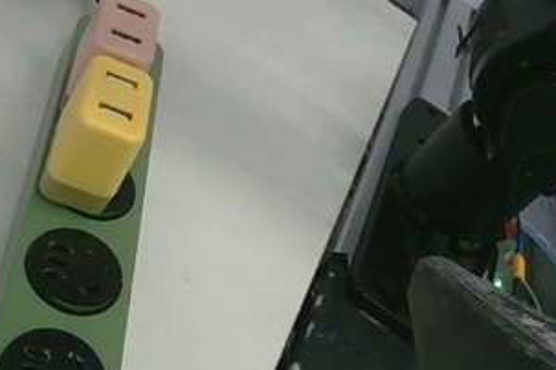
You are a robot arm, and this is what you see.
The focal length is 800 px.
Suppose the yellow plug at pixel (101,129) gets nudged to the left in the picture; would it end up more centred?
no

Of the two upright gridlines in a rule-of-thirds overlay, which one, right or left, is closer to the yellow plug?
left

